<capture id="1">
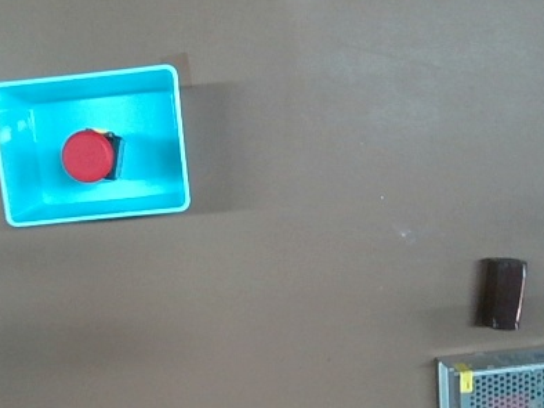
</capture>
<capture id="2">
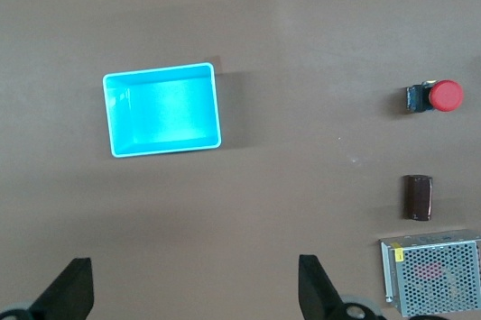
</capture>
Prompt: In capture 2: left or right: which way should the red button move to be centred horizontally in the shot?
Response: left

